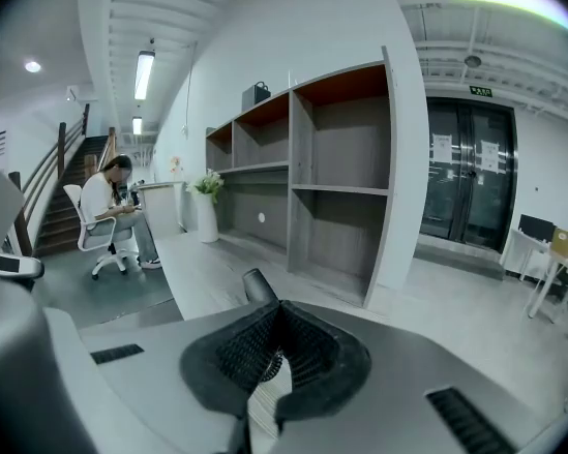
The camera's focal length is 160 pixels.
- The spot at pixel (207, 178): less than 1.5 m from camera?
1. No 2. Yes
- 2. Yes
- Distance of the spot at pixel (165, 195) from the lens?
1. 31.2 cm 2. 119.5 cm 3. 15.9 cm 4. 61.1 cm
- 2. 119.5 cm
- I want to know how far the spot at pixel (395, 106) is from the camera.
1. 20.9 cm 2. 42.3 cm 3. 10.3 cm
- 1. 20.9 cm
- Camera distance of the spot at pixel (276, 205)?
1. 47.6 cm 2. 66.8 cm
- 2. 66.8 cm
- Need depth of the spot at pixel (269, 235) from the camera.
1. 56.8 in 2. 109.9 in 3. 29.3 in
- 3. 29.3 in
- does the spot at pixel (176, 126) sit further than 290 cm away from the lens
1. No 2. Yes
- 1. No
